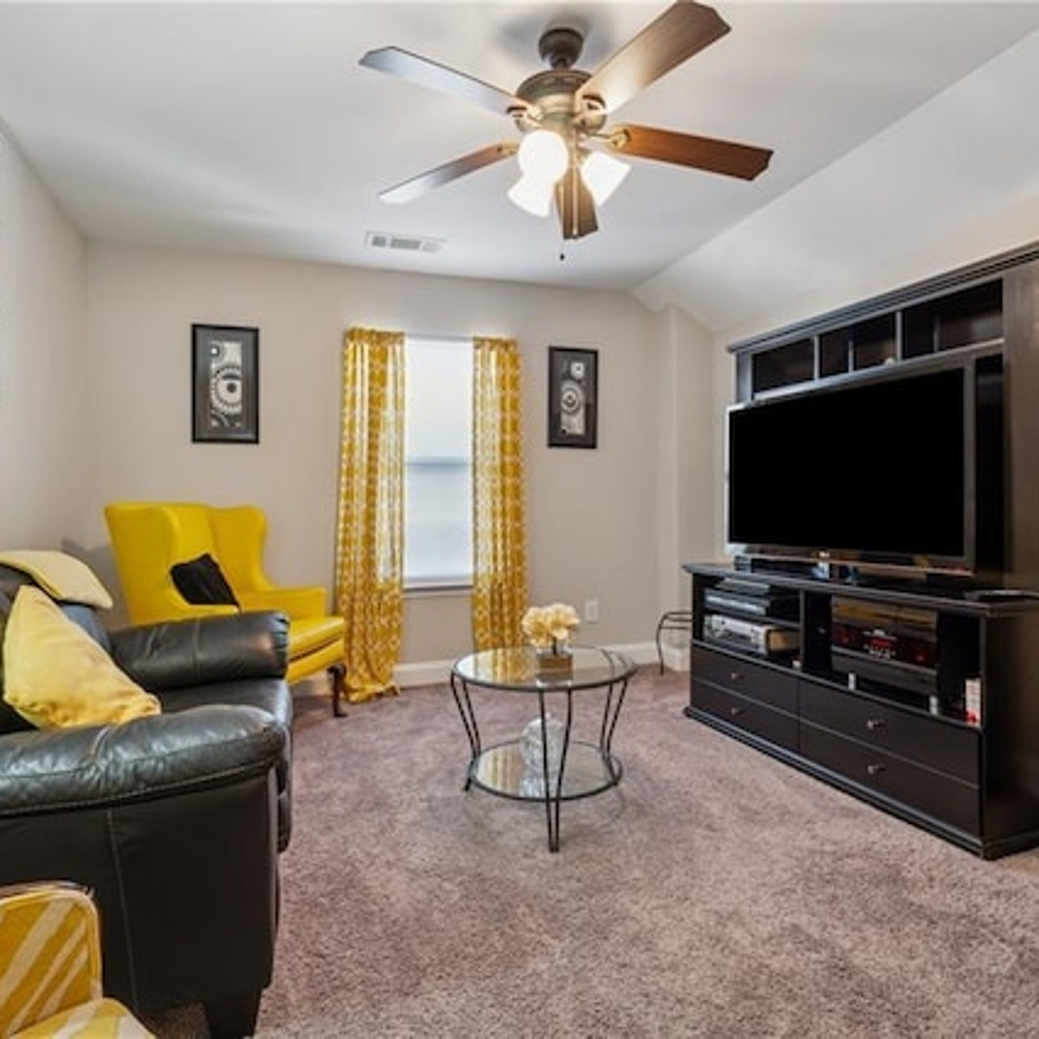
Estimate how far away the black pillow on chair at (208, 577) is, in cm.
339.5
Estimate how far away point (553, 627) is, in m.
2.74
